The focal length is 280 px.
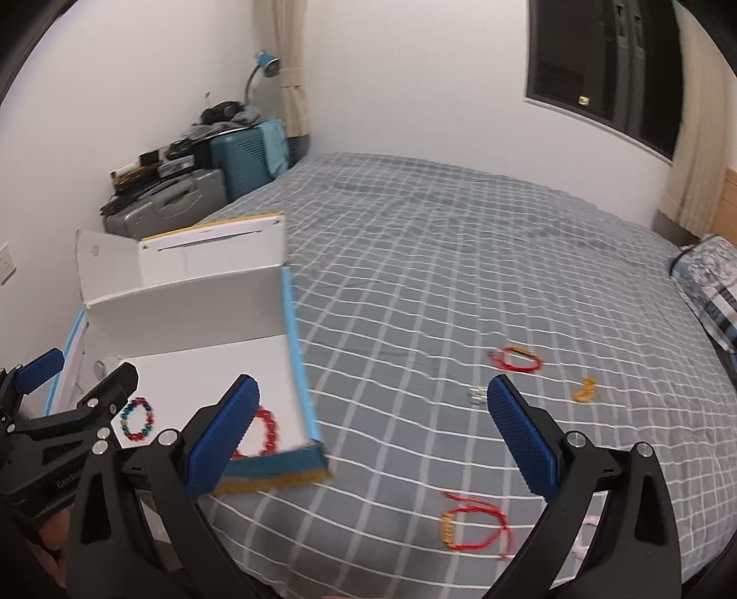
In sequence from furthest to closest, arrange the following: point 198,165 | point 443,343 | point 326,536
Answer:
point 198,165 > point 443,343 > point 326,536

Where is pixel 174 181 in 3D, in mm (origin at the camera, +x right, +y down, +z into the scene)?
(-698, -411, 733)

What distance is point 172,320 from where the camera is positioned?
32.8cm

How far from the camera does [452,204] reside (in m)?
0.90

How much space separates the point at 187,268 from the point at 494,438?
62.0 centimetres

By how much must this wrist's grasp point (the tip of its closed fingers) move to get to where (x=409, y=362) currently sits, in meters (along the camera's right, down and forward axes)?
(0.045, 0.050, 0.256)

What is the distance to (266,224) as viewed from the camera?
54.1 centimetres

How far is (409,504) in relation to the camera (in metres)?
0.24

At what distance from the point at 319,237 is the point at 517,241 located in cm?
55.9

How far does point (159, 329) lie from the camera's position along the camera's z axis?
32.8 cm

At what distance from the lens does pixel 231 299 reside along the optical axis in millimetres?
345

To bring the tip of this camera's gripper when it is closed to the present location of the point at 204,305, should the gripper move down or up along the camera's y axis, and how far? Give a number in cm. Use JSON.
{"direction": "up", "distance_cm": 3.0}

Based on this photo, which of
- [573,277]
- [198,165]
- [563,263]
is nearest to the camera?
[573,277]

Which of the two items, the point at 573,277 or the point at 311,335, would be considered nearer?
the point at 311,335

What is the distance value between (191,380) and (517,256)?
75.7cm

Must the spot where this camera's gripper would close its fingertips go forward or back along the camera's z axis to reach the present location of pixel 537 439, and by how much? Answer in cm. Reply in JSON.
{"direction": "back", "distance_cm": 6.2}

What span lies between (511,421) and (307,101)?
4.796 ft

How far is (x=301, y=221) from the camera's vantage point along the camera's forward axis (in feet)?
2.49

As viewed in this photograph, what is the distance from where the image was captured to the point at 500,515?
8.47 inches

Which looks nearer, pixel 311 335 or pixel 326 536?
pixel 326 536

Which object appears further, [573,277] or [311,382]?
[573,277]

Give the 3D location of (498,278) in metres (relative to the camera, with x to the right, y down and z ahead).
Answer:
(0.268, -0.049, 0.585)

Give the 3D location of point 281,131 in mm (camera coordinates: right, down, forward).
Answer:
(-419, -744, 1044)

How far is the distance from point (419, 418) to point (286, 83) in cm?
133.7

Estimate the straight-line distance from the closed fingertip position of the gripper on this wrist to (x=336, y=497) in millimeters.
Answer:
201

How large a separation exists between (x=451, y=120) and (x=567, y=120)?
512 mm

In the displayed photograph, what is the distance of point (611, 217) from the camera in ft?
2.87
